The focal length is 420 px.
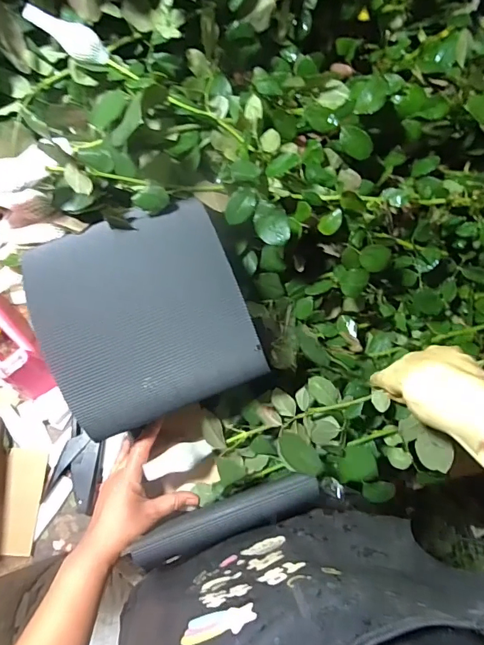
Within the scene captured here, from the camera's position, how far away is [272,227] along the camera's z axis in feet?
1.612

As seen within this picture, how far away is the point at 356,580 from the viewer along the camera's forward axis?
0.289 m

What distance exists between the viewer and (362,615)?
0.768 feet

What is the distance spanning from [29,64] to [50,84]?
0.091 ft

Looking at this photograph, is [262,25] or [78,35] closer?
[78,35]

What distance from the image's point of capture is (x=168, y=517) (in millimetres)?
523

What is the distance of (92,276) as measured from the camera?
46.9 cm

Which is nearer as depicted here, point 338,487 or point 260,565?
point 260,565

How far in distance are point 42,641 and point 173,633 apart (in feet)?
0.709

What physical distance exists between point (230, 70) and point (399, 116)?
24.0cm

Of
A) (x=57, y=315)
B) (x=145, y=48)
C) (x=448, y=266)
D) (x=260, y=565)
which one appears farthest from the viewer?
(x=448, y=266)

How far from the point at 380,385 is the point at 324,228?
212mm

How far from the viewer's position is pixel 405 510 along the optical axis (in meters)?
1.437

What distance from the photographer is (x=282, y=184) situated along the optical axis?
1.782 ft

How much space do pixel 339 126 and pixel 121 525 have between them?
1.782 ft

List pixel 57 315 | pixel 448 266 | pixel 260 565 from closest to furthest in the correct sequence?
pixel 260 565 → pixel 57 315 → pixel 448 266

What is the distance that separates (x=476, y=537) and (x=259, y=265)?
1334mm

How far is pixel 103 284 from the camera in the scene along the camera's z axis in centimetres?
46.9

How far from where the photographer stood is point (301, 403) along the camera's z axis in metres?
0.547

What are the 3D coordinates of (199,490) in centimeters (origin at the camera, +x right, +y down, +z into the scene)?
(-5.5, 21.6, 54.0)

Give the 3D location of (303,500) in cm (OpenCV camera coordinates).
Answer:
(7.1, 20.4, 48.1)

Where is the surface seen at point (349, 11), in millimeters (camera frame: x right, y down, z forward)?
(152, -443, 597)

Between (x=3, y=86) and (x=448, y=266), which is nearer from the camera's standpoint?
(x=3, y=86)
